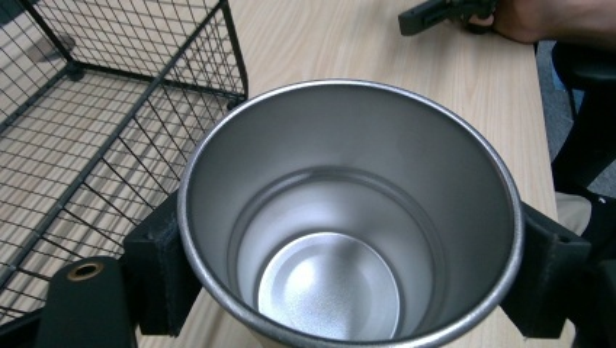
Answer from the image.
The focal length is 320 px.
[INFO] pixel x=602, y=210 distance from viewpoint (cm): 34.1
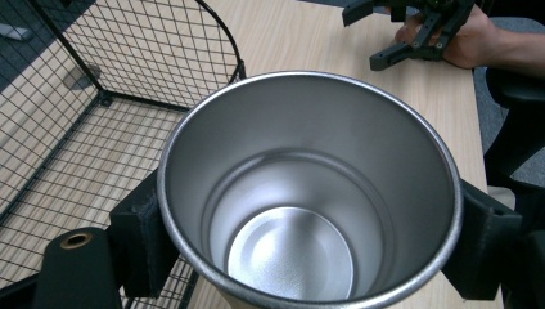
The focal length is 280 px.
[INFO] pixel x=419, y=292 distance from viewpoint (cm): 24.5
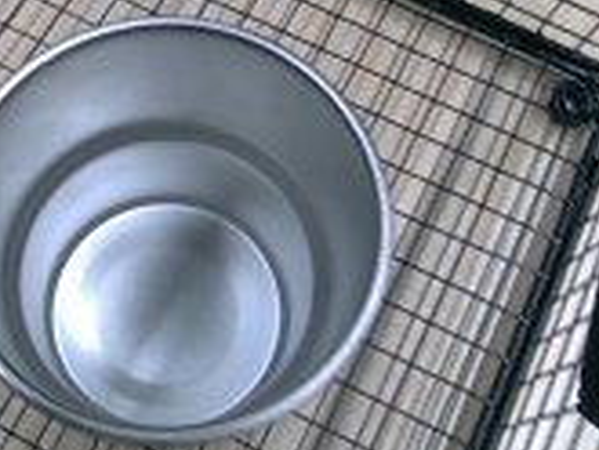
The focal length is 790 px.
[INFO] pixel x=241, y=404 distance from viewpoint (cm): 21.8
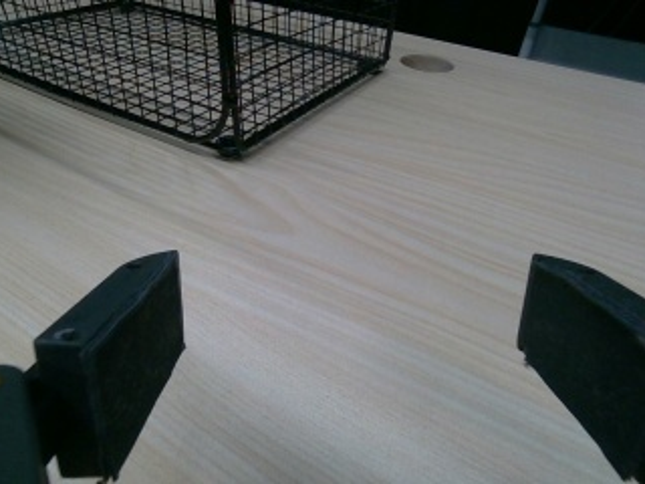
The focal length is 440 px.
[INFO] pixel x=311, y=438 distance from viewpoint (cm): 12.9
